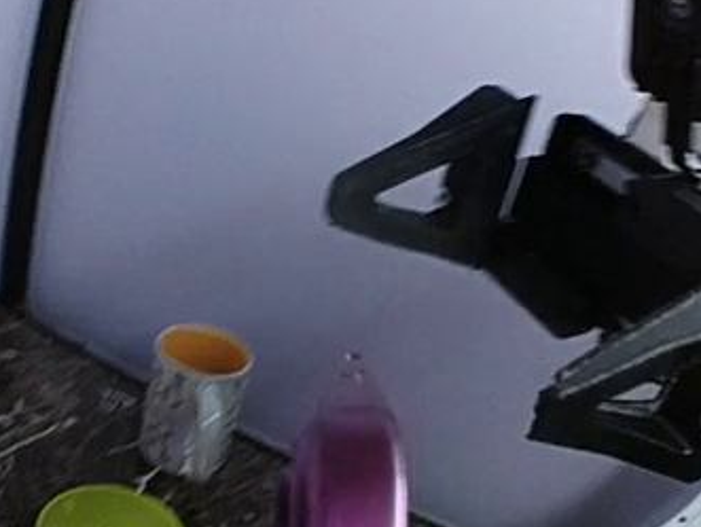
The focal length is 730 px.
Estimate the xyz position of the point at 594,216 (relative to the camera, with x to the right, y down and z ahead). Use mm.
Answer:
(84, -16, 240)

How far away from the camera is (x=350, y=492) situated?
0.178 feet

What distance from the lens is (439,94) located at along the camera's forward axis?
0.658 metres

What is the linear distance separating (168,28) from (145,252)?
255 mm

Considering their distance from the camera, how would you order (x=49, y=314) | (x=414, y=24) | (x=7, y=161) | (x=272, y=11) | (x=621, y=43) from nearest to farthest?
(x=621, y=43) < (x=414, y=24) < (x=272, y=11) < (x=7, y=161) < (x=49, y=314)

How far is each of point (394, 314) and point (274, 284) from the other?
5.27 inches

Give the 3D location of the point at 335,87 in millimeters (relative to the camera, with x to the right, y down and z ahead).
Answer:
(-14, -170, 691)

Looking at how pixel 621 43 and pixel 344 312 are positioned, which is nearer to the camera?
pixel 621 43

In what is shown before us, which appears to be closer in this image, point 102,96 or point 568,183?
point 568,183

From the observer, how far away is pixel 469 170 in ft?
0.819

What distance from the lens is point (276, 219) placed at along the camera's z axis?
74.6cm

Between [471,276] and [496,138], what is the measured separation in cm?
45.3

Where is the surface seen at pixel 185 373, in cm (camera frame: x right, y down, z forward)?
(-13.9, 9.2, 59.7)

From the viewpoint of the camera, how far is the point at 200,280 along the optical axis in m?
0.794

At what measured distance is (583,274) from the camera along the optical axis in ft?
0.798

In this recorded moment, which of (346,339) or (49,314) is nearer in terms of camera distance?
(346,339)

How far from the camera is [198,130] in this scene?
75.3 centimetres

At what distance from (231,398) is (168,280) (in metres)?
0.232

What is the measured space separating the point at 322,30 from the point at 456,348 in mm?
337

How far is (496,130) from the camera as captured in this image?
0.789ft

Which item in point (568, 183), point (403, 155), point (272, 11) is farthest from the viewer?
point (272, 11)

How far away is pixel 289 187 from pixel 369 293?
0.134m

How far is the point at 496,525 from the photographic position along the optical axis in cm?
74.2
